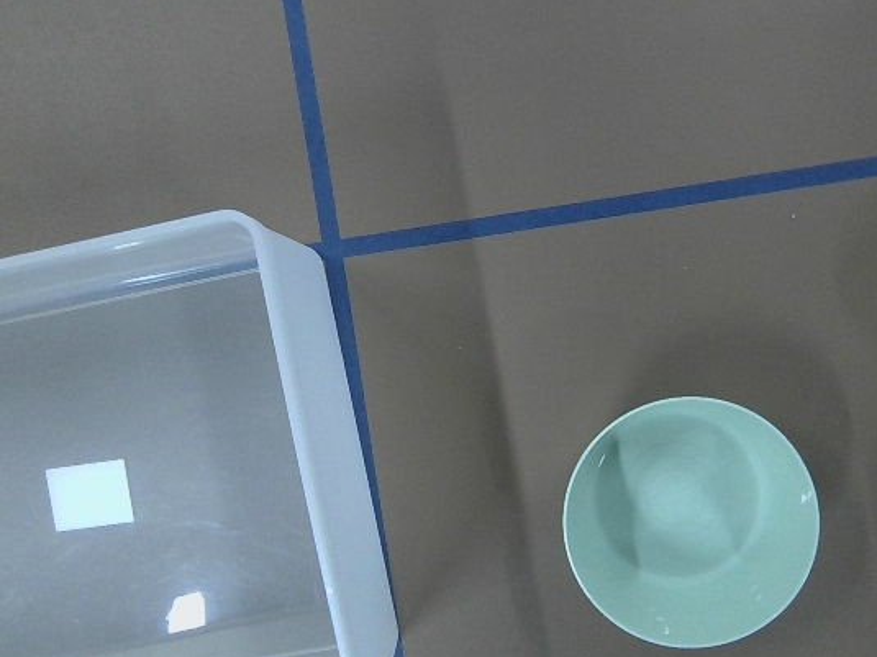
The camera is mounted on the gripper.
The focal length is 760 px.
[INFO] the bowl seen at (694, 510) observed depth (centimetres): 40.2
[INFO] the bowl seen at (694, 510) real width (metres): 0.123
